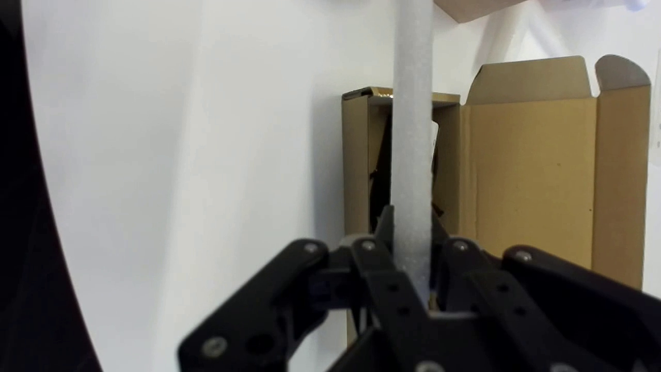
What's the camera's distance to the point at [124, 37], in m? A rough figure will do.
About 0.28 m.

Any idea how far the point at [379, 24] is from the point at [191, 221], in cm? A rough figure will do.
Approximately 28 cm.

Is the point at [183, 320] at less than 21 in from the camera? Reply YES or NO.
YES.

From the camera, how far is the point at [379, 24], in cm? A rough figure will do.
About 40 cm from the camera.

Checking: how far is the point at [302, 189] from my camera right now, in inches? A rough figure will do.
The point at [302, 189] sits about 14 in away.

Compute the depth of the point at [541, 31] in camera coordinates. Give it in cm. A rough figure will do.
Approximately 55 cm.

